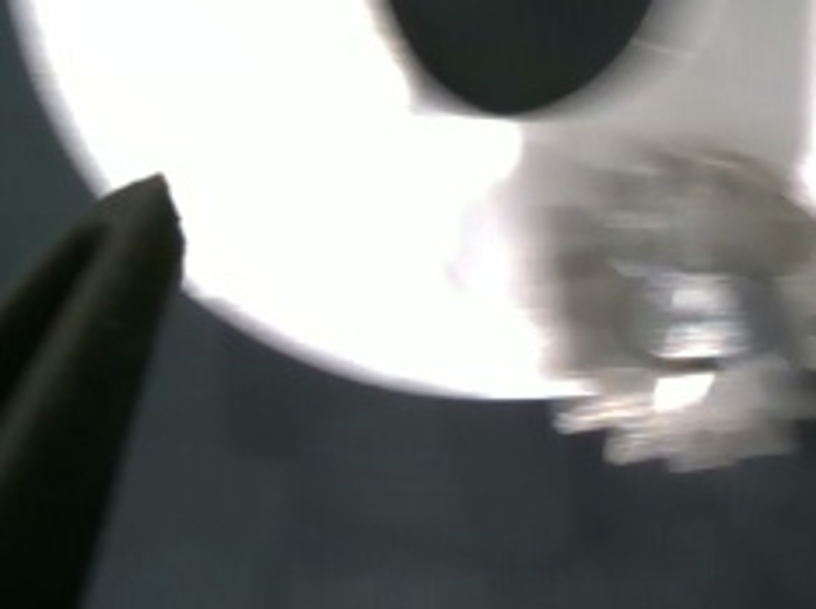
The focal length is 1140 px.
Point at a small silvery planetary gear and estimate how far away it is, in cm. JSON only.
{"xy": [705, 306], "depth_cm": 15.2}
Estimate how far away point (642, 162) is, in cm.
17.1
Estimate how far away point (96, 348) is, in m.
0.099
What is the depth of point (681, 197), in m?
0.161
